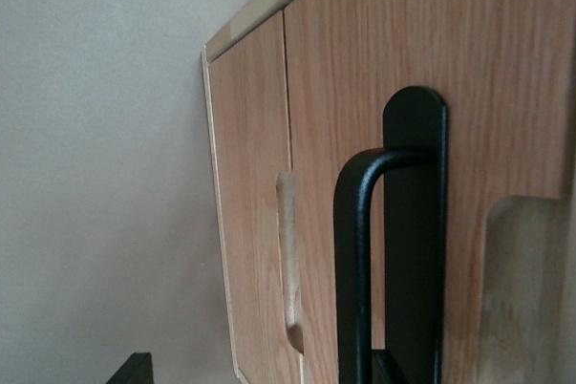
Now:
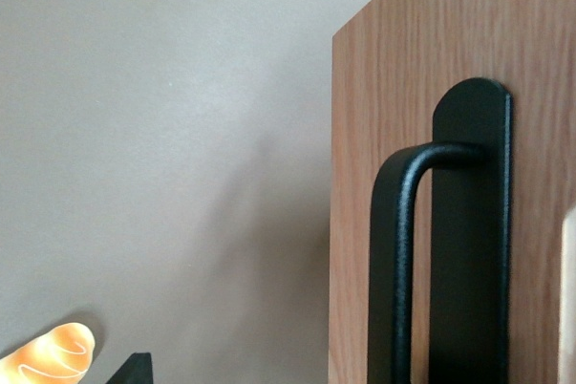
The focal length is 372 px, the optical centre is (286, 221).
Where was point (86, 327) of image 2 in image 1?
out of view
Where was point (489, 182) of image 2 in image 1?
moved
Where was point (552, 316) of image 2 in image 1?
moved
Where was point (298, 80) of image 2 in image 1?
[69, 17]
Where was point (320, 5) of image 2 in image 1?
out of view
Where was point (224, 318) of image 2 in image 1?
[22, 313]
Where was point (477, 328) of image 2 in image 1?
moved
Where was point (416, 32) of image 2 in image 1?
moved
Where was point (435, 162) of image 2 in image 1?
on the gripper
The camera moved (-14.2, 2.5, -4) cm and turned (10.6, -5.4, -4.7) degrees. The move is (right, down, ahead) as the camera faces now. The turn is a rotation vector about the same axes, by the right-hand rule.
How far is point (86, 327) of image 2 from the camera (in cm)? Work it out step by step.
Same point in image 1: out of view, so can't triangulate
Estimated depth ≈ 30.9 cm
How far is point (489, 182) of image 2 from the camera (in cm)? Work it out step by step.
Same point in image 1: it moved, so can't triangulate
Estimated depth ≈ 11.1 cm
